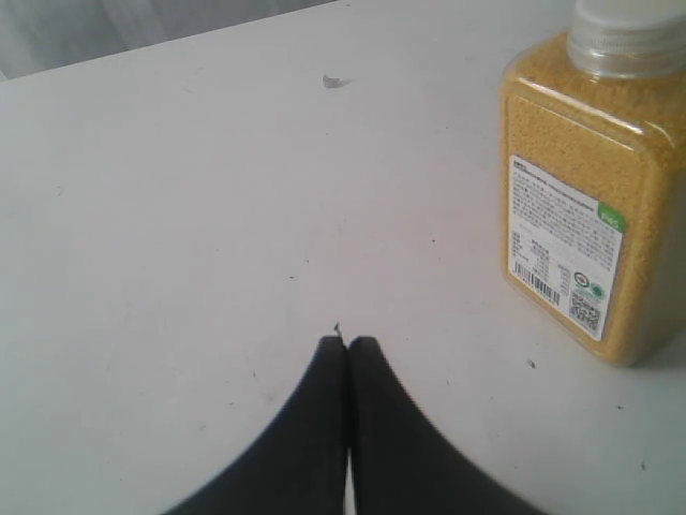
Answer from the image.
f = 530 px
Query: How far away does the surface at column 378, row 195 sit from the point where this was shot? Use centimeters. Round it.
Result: 37 centimeters.
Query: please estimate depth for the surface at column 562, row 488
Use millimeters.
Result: That's 212 millimeters.
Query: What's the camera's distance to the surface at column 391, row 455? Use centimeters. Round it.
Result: Roughly 7 centimeters.
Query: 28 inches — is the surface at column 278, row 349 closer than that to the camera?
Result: Yes.
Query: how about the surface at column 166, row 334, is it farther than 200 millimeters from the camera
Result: Yes.
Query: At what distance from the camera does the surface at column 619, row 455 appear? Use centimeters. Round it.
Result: I'd say 22 centimeters.
